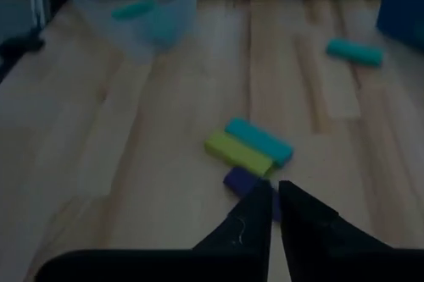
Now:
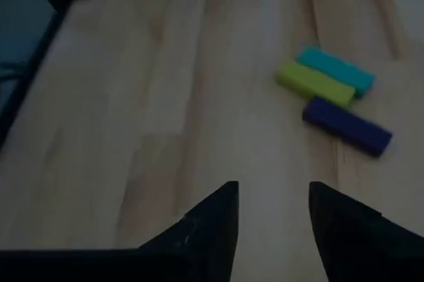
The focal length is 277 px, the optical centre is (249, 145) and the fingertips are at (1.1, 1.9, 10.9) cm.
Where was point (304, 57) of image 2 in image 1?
[231, 128]
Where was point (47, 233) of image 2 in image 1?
out of view
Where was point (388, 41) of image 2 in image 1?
[311, 116]
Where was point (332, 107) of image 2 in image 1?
[251, 176]
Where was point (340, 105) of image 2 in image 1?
[258, 175]
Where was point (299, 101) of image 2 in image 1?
[224, 169]
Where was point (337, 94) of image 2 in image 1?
[256, 164]
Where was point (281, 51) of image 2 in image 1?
[214, 120]
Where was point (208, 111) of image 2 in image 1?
[136, 175]
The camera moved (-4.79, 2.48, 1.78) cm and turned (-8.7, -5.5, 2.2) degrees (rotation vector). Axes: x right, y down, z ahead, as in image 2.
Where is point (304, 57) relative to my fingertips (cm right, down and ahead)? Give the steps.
Same point in image 1: (231, 128)
Lens distortion: small
Corrected for the turn = (231, 128) rotated by (8.7, 5.5, -2.2) degrees = (256, 85)
Parallax in x = 256 − 304 = -48 px
Pixels from centre = 256 − 249 = 7 px
Depth = (focal length × move right − pixels from centre × move ahead) ÷ parallax = (277 × (-4.79) − 7 × 1.78) ÷ (-48) = (-1326.83 − 12.46) ÷ (-48) = -1339.29 ÷ (-48) = 27.9 cm
Right of the camera = (x − centre x) × depth ÷ focal length = (304 − 249) × 27.9 ÷ 277 = 5.5 cm
Down from the camera = (y − centre y) × depth ÷ focal length = (57 − 145) × 27.9 ÷ 277 = -8.9 cm
From the fingertips = (right, down, depth) − fingertips = (5.5, -8.9, 27.9) − (1.1, 1.9, 10.9) = (4.4, -10.8, 17.0) cm
Is that point where the fingertips would close? no
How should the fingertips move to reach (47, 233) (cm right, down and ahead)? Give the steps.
Same point in image 1: out of view, so can't triangulate
Depth ≈ 23.6 cm
Right of the camera ≈ -17.5 cm
Down from the camera ≈ 7.6 cm
From the fingertips = (right, down, depth) − fingertips = (-17.5, 7.6, 23.6) − (1.1, 1.9, 10.9) = (-18.6, 5.7, 12.7) cm
Is that point where the fingertips would close? no
